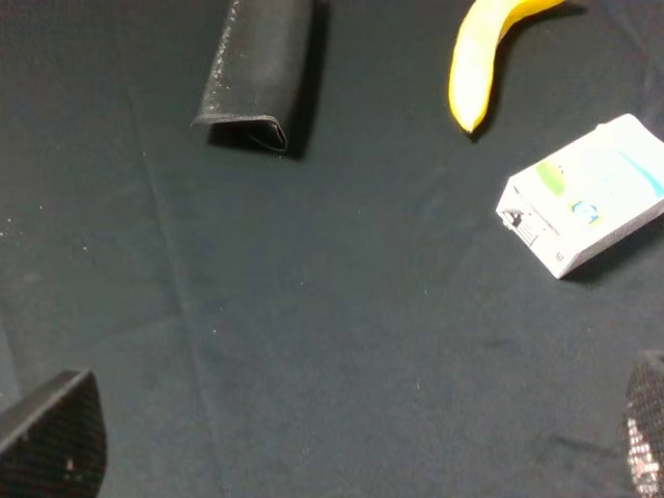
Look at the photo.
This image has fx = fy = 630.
distance camera to point x=604, y=370	15 inches.
distance camera to point x=205, y=201	17 inches.
distance camera to point x=115, y=113	19 inches.
distance camera to point x=155, y=178	18 inches.
